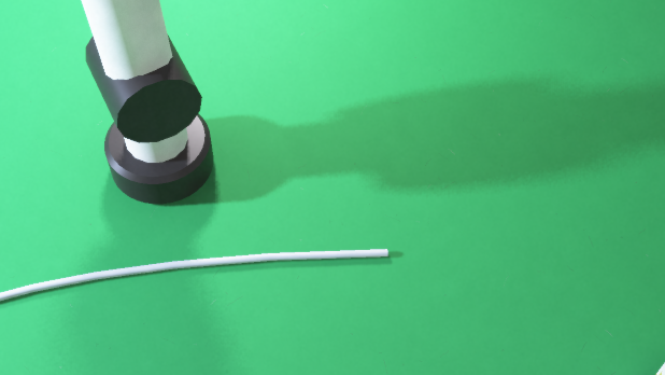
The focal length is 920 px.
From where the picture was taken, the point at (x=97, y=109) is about 77.9 centimeters away.
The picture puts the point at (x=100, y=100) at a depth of 78.5 centimeters.
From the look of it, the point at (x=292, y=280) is 69.0 centimeters from the camera.
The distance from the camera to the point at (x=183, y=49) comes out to 82.0 centimeters.
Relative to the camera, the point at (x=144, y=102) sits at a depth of 63.2 centimeters.
